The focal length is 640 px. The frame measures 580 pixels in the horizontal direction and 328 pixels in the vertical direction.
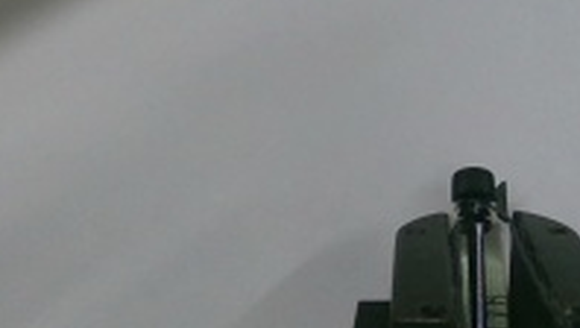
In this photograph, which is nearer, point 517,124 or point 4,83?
point 517,124

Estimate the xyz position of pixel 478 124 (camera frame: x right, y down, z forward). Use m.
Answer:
(0.040, -0.009, 0.132)

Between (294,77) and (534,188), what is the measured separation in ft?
0.190

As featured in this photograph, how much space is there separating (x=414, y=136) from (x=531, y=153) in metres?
0.025

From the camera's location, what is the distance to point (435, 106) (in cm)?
13.6

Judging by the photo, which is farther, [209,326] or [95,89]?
[95,89]

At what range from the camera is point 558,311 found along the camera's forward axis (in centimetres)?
6.9

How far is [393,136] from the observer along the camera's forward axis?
133mm

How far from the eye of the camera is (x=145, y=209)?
134 mm

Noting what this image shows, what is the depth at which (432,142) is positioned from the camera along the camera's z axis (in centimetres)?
13.1

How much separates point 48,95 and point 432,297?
10.7 centimetres

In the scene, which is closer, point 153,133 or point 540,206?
point 540,206

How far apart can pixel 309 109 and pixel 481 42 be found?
4.2 centimetres

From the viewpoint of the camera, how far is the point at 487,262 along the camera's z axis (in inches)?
3.53

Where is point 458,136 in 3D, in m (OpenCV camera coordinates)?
(0.035, -0.006, 0.131)

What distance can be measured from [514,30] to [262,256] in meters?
0.077

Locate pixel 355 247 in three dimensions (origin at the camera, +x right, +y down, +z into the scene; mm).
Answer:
(13, 16, 122)

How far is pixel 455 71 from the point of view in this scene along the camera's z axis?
0.140 meters

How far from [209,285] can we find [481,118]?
65 mm

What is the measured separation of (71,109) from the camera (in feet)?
0.493

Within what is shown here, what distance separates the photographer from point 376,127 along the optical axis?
5.33 inches
